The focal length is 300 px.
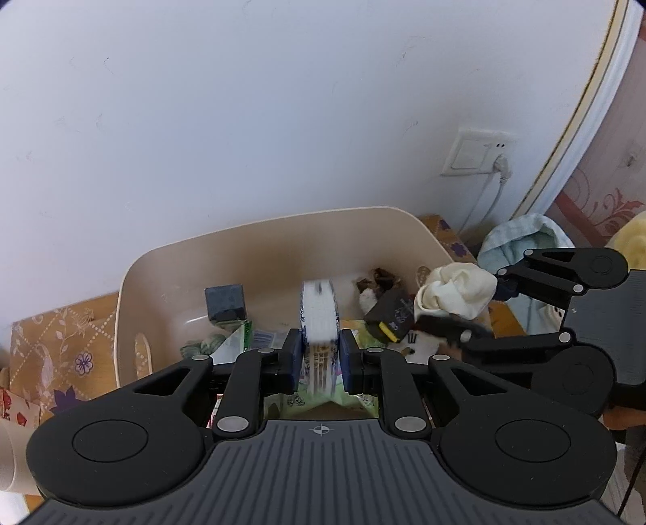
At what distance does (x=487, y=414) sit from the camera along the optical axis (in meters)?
0.06

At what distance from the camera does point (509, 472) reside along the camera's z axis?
0.131 ft

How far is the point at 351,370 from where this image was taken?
10.4 centimetres

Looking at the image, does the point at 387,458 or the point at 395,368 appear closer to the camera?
the point at 387,458

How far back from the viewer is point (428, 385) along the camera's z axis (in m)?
0.09

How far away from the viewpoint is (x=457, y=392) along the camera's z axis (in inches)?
2.78

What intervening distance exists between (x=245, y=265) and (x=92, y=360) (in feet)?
0.74

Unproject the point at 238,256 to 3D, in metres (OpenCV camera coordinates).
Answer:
(-0.091, -0.015, 0.301)

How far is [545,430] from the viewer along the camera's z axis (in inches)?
1.88

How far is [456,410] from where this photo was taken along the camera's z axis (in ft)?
0.21

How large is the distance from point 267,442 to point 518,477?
0.171 ft

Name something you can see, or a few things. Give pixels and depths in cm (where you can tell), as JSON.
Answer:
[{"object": "blue-and-white patterned box", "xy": [319, 323], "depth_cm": 13.9}, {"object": "cloth", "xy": [456, 291]}, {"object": "pale towel", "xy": [521, 238]}, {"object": "patterned tablecloth", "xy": [53, 347]}, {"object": "dark box", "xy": [225, 301]}, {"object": "brown wrapper", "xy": [378, 279]}]

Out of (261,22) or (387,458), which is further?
(261,22)

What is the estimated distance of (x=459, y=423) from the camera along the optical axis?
0.06m

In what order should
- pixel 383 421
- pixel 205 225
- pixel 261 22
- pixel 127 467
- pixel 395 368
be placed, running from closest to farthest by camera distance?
1. pixel 127 467
2. pixel 383 421
3. pixel 395 368
4. pixel 261 22
5. pixel 205 225

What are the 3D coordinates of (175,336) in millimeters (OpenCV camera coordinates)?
(-183, 79, 325)

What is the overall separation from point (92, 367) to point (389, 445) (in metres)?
0.36
